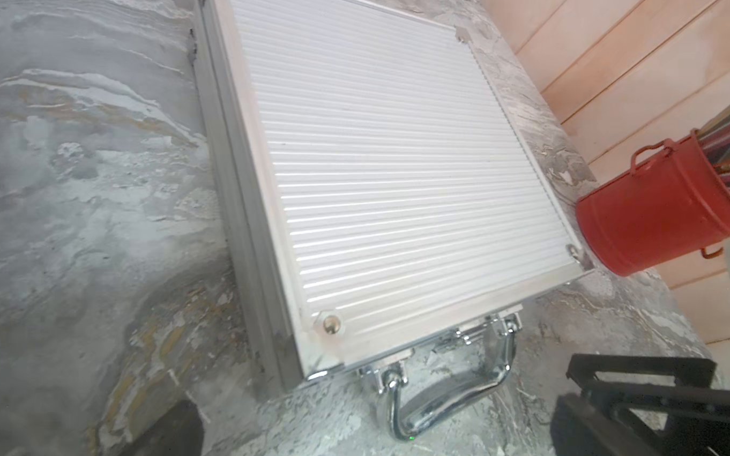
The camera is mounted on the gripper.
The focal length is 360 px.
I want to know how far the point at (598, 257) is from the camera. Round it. 14 inches.
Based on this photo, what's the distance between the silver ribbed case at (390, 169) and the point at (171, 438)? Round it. 5 inches.
